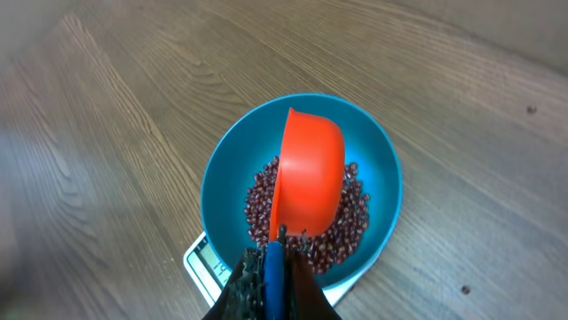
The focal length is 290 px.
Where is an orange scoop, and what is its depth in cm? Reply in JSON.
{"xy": [306, 196], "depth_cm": 12.1}
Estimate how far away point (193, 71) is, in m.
0.475
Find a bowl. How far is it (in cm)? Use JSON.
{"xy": [247, 148], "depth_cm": 29.3}
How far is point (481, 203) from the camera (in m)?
0.277
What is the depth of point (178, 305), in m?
0.327
